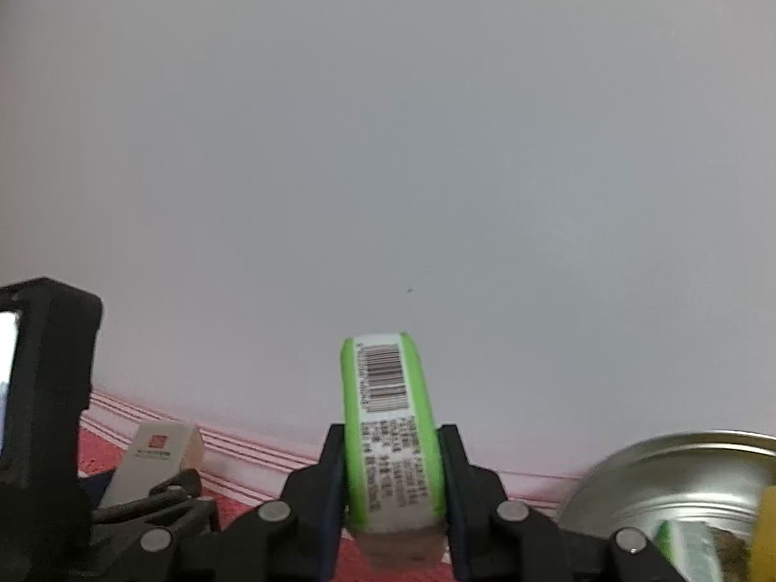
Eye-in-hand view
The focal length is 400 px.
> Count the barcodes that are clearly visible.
There is one clearly visible barcode.
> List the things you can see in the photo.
I can see a green and white packet held in black gripper jaws, a round metal container with a few items in it, a small pale box with a red mark, a black device on the left, a red and white striped cloth and a plain pale wall.
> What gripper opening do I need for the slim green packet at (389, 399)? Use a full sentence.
A gripper closing on the slim green packet at (389, 399) needs an opening of about 1.0 in.
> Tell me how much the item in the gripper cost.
I can't tell what it cost, because no price can be made out in the photo.
